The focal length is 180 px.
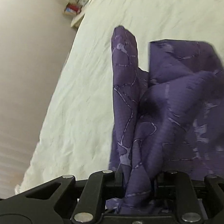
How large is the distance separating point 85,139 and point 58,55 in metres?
1.360

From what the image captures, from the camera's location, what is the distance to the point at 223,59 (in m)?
0.276

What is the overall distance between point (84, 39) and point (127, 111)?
2.853 ft

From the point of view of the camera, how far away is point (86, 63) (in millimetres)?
717

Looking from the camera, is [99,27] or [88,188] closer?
[88,188]

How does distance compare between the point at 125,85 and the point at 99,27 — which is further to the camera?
the point at 99,27

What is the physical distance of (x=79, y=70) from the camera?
74.3cm

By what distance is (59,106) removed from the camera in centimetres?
76.4

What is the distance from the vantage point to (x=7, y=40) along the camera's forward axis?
136.1 centimetres

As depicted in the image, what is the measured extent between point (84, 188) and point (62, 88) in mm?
776

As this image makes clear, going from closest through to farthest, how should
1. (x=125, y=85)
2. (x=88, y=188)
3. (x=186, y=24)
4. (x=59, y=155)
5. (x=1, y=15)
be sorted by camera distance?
(x=88, y=188) < (x=125, y=85) < (x=186, y=24) < (x=59, y=155) < (x=1, y=15)

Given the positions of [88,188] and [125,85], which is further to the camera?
[125,85]

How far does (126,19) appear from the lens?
0.616m

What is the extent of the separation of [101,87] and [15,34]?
53.43 inches

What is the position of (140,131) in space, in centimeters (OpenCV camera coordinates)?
(1.7, 1.1, 10.7)

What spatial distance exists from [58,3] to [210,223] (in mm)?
1959

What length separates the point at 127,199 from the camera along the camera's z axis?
9.5cm

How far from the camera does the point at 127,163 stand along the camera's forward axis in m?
0.101

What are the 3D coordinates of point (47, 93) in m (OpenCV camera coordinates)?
(-0.604, -0.178, 1.629)

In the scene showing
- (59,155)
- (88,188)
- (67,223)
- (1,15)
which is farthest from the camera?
(1,15)

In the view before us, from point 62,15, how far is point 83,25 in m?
0.814

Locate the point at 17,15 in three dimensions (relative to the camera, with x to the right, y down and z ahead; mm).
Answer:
(-915, -896, 1364)

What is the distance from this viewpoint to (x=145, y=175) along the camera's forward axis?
95mm
